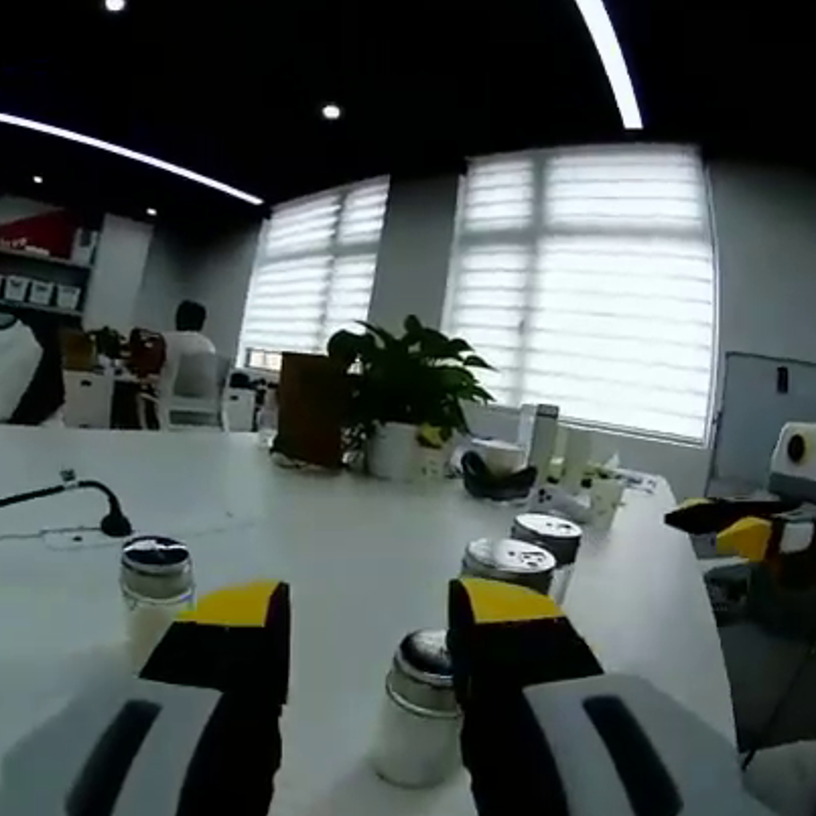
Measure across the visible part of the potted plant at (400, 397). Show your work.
Real size ≈ 29.6 cm
Opposite edges: (346, 408), (477, 383)
Size in the image = √((477 − 346)² + (408 − 383)²) = 133 px
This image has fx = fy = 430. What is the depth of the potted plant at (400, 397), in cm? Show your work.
Depth = focal length × real size / size in the image = 430 × 29.6 / 133 = 95.7 cm
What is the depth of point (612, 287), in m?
2.076
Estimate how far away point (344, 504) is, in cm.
69.1
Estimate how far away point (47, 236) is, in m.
3.464
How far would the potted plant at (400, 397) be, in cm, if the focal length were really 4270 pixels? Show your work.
Depth = focal length × real size / size in the image = 4270 × 29.6 / 133 = 950.3 cm
